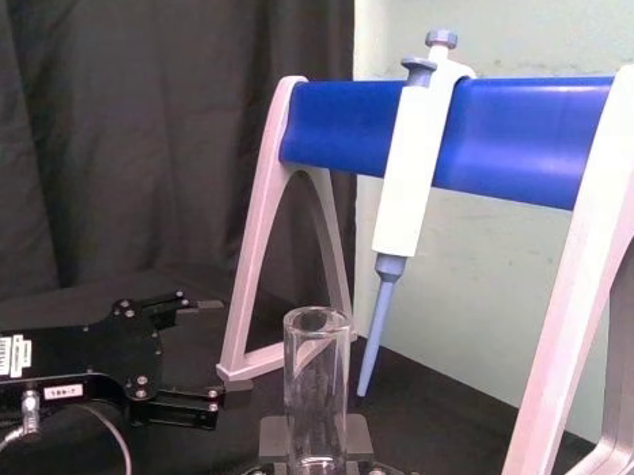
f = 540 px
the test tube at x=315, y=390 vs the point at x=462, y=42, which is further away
the point at x=462, y=42
